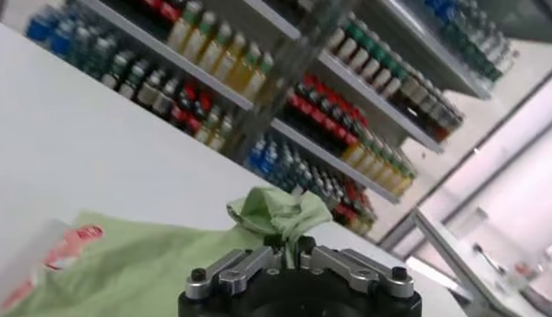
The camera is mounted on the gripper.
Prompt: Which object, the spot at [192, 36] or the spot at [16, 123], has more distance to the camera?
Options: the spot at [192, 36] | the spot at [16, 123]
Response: the spot at [192, 36]

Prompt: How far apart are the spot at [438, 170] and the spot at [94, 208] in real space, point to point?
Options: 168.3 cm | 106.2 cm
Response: 168.3 cm

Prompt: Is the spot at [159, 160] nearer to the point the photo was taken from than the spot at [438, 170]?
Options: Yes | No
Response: Yes

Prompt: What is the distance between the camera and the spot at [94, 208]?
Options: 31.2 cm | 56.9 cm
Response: 31.2 cm

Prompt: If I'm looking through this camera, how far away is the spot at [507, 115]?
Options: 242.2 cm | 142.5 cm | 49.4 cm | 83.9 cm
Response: 142.5 cm

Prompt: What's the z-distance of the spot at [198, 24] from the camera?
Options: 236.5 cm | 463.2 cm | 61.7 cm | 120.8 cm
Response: 120.8 cm

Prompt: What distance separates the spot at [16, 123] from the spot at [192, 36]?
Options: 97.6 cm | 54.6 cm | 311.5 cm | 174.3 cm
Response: 97.6 cm

